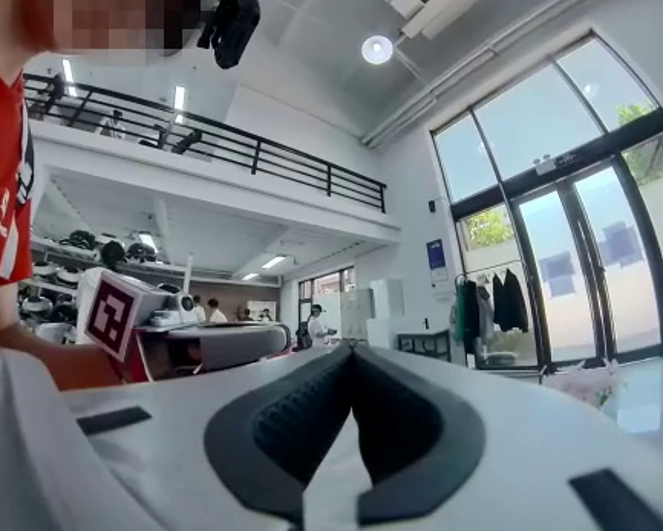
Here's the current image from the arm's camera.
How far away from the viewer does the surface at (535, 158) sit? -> 2.37 metres
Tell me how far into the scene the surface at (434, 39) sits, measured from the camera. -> 2.71 metres
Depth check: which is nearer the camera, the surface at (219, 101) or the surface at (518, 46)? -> the surface at (518, 46)
